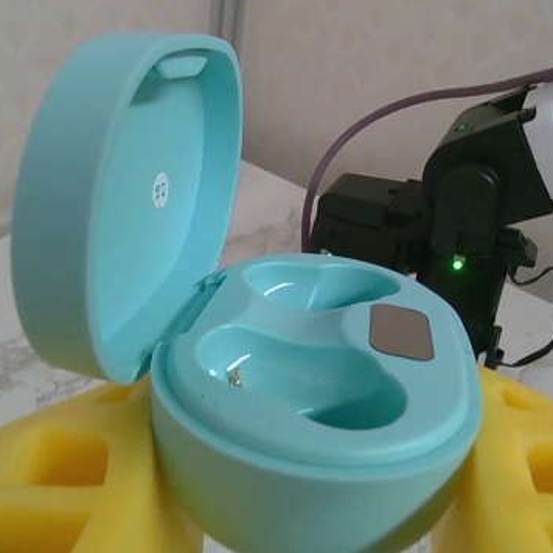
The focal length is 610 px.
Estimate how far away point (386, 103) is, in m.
0.78
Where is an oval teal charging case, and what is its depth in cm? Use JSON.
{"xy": [319, 406], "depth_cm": 7.3}
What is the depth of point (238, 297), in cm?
8.7
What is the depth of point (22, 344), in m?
0.51
